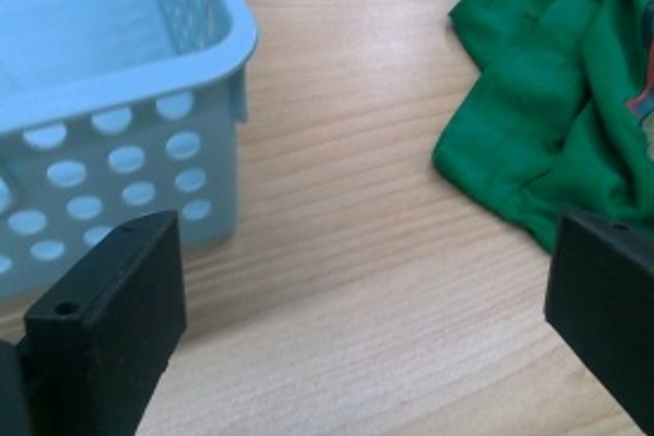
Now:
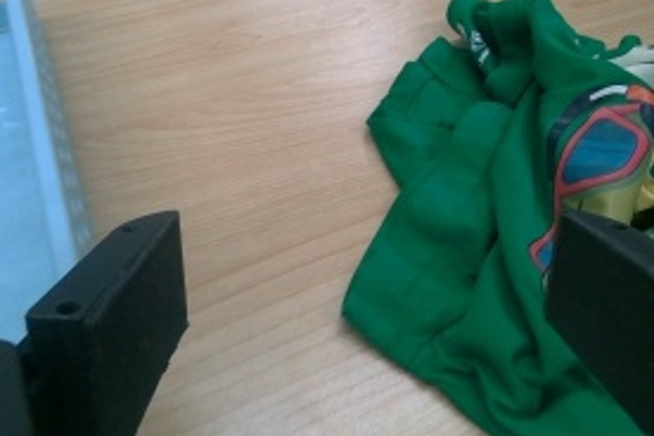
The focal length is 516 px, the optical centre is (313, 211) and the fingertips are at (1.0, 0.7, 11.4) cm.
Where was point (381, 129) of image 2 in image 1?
[464, 19]
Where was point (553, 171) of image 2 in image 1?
[648, 40]
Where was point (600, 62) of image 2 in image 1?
out of view
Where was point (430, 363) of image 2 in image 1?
[519, 207]
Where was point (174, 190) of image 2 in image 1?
[263, 55]
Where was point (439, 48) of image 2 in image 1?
out of view
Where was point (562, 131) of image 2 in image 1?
out of view
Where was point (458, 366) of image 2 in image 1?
[548, 207]
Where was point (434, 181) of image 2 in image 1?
[521, 59]
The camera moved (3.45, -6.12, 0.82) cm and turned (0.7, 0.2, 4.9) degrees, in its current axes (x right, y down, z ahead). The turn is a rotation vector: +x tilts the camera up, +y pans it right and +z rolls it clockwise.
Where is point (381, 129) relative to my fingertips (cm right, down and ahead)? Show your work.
Same point in image 1: (464, 19)
Lens distortion: small
Without the rotation = (464, 19) rotated by (-0.7, -0.2, -4.9) degrees = (445, 14)
Parallax in y = 14 - 129 = -115 px
Pixels from centre = 14 - 211 = -197 px
Depth = (focal length * move down - pixels from centre * move ahead) / parallax = (516 * (-6.12) - (-197) * 0.82) / (-115) = (-3157.92 - (-161.54)) / (-115) = -2996.38 / (-115) = 26.1 cm
Right of the camera = (x - centre x) * depth / focal length = (381 - 313) * 26.1 / 516 = 3.4 cm
Down from the camera = (y - centre y) * depth / focal length = (129 - 211) * 26.1 / 516 = -4.1 cm
From the fingertips = (right, down, depth) - fingertips = (3.4, -4.1, 26.1) - (1.0, 0.7, 11.4) = (2.4, -4.8, 14.7) cm
Between the fingers? no
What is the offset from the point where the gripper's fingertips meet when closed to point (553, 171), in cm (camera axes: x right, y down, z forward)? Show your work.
Same point in image 1: (648, 40)
Lens distortion: small
Without the rotation = (648, 40) rotated by (-0.7, -0.2, -4.9) degrees = (629, 20)
Parallax in y = 20 - 171 = -151 px
Pixels from centre = 20 - 211 = -191 px
Depth = (focal length * move down - pixels from centre * move ahead) / parallax = (516 * (-6.12) - (-191) * 0.82) / (-151) = (-3157.92 - (-156.62)) / (-151) = -3001.3 / (-151) = 19.9 cm
Right of the camera = (x - centre x) * depth / focal length = (553 - 313) * 19.9 / 516 = 9.3 cm
Down from the camera = (y - centre y) * depth / focal length = (171 - 211) * 19.9 / 516 = -1.5 cm
From the fingertips = (right, down, depth) - fingertips = (9.3, -1.5, 19.9) - (1.0, 0.7, 11.4) = (8.3, -2.2, 8.5) cm
Between the fingers? no
